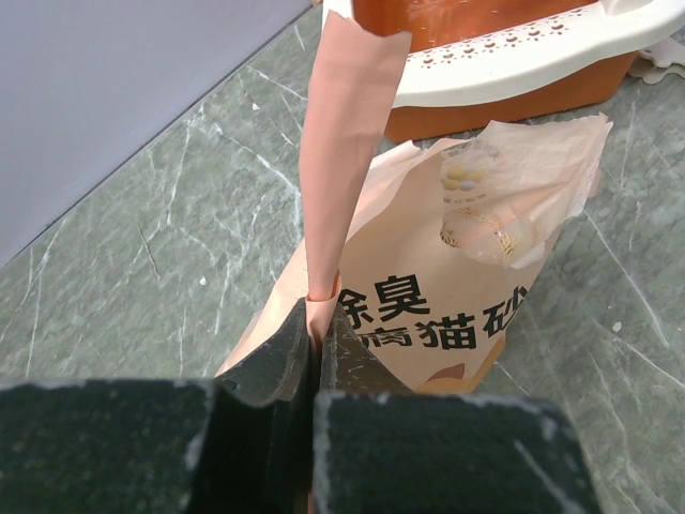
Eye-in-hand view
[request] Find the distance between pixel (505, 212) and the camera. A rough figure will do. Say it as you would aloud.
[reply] twenty centimetres
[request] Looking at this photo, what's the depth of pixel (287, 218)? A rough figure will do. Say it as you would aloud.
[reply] forty-seven centimetres
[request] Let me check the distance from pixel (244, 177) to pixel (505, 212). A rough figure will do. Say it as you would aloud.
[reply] thirty-nine centimetres
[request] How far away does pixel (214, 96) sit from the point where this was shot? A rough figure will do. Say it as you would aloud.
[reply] sixty-one centimetres
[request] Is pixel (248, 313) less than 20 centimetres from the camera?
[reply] no
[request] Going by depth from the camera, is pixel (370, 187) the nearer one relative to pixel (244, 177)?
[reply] yes
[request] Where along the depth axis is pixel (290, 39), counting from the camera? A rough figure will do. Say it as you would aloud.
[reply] sixty centimetres
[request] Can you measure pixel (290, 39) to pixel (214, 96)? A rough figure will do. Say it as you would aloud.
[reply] fourteen centimetres
